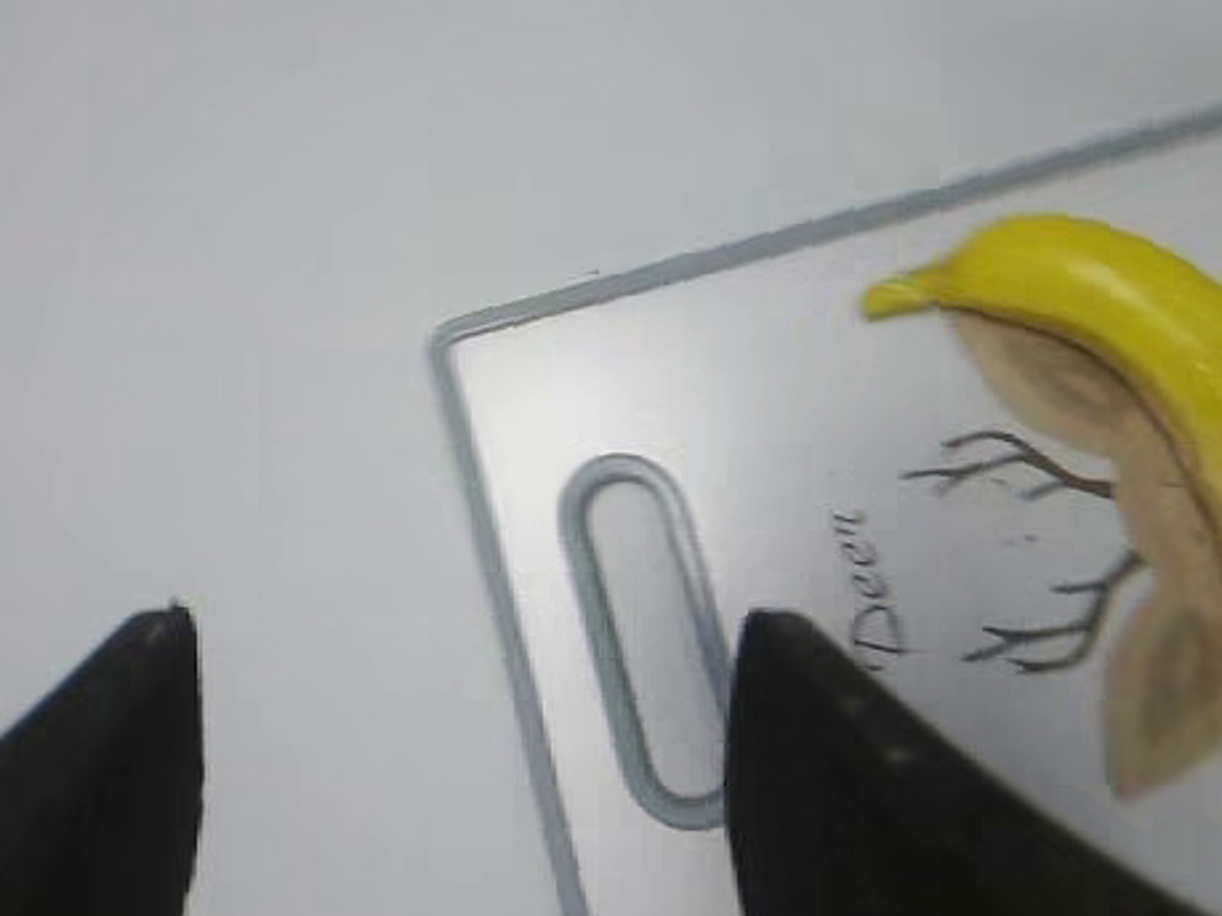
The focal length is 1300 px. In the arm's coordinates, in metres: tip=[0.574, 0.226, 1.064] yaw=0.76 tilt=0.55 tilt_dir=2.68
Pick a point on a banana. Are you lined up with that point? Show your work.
Banana: at (1076, 280)
Going straight down, the gripper lands at: (639, 609)
Error right in the image ≈ 0.124 m
Error up in the image ≈ 0.094 m
Image right, in the arm's axes = (cos(yaw), sin(yaw)) = (cos(0.76), sin(0.76)) = (0.725, 0.689)
Image up, in the arm's axes = (-sin(yaw), cos(yaw)) = (-0.689, 0.725)
Move = error right × image right + error up × image up = 0.124 × (0.725, 0.689) + 0.094 × (-0.689, 0.725) = (0.025, 0.154) m
Target = tip + move = (0.574, 0.226) + (0.025, 0.154) = (0.599, 0.380) m
Length of the move = √(0.025² + 0.154²) = 0.156 m
Lined up (within 0.02 m)? 0.156 ≥ 0.02, so no
